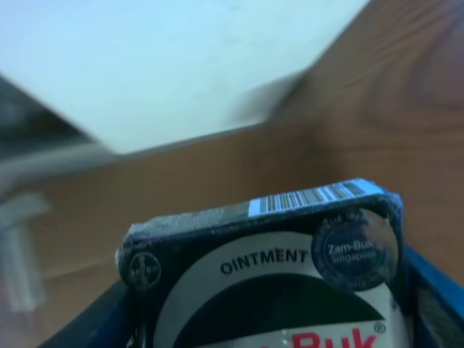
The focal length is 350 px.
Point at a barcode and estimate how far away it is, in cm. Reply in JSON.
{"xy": [357, 187], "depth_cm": 7.5}
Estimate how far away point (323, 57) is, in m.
0.469
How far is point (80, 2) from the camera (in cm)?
23.0
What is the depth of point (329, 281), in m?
0.068
